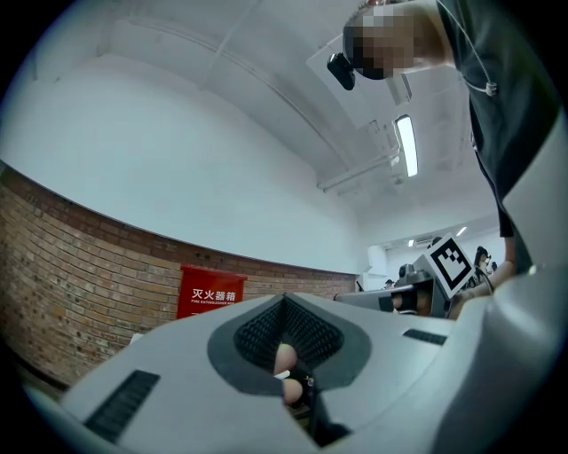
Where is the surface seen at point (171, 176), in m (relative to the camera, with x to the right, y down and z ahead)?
(-0.809, -0.361, 0.760)

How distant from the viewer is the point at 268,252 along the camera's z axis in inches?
48.54

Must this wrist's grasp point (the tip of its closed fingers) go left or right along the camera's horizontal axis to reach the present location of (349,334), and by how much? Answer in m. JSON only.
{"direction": "right", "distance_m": 0.023}

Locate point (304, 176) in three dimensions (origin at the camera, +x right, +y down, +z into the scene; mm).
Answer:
(323, -798, 2033)

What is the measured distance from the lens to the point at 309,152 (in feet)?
6.669

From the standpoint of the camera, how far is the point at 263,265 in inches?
51.49

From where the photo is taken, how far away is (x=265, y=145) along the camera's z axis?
154.2 cm

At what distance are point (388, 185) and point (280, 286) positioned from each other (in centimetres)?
337.5

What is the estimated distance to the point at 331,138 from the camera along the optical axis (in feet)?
6.302

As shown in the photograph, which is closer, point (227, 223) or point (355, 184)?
point (227, 223)

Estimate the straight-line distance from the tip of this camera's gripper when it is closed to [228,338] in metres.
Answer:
0.069

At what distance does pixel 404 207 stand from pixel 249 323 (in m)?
4.035

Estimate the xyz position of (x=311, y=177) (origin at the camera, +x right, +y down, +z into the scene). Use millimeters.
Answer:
(450, -837, 2166)

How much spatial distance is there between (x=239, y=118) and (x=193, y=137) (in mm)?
723

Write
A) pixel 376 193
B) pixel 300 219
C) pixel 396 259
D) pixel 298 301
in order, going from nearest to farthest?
pixel 298 301, pixel 300 219, pixel 376 193, pixel 396 259

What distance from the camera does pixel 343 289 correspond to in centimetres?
245.8

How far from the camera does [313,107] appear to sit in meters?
1.485

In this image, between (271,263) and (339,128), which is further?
(339,128)

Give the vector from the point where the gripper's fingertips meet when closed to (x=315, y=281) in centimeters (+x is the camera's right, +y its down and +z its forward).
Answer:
(44.6, 74.7, 174.4)

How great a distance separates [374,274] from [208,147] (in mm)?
5100

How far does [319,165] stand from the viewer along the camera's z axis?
2.270m

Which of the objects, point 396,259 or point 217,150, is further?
point 396,259

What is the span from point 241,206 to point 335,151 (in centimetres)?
180.8

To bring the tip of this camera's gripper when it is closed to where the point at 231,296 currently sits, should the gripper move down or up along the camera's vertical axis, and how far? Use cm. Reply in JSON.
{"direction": "down", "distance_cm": 32.7}

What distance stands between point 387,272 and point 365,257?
295.5 cm

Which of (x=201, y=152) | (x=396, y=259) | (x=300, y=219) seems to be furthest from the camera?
(x=396, y=259)

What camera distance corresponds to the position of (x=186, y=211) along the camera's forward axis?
80.8 cm
